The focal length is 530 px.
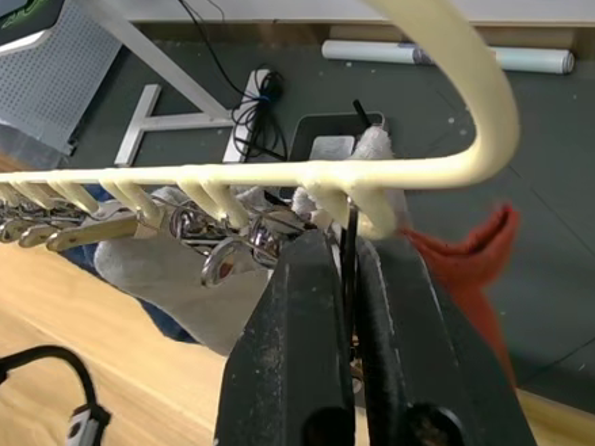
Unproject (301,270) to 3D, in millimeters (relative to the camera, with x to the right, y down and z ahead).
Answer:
(1, 7, 79)

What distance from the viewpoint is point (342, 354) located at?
6.5 centimetres

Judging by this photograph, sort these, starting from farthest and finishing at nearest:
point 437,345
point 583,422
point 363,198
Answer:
point 583,422 → point 363,198 → point 437,345

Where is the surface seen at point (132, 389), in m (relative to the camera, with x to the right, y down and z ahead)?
(-0.131, 0.132, 0.429)

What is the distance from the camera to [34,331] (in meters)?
0.53

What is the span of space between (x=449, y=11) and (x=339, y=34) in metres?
1.31

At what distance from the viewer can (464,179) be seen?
7.7 cm

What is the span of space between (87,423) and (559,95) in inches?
41.32

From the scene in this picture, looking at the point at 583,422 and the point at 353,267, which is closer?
the point at 353,267

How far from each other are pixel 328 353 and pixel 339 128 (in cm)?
115.9

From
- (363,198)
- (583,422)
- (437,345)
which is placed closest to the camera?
(437,345)

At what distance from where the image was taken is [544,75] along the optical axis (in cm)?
104.2

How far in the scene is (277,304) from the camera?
7.4 cm

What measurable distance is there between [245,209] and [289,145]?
120.1 centimetres

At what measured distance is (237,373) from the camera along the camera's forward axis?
0.07 m

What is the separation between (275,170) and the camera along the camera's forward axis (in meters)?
0.09

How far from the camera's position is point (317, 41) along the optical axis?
4.467ft

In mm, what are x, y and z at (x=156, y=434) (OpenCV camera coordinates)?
(-104, 156, 402)

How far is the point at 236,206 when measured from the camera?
10.3 centimetres

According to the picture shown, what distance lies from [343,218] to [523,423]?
4.2 centimetres

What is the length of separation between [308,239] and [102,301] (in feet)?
1.50

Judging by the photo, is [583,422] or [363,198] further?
[583,422]
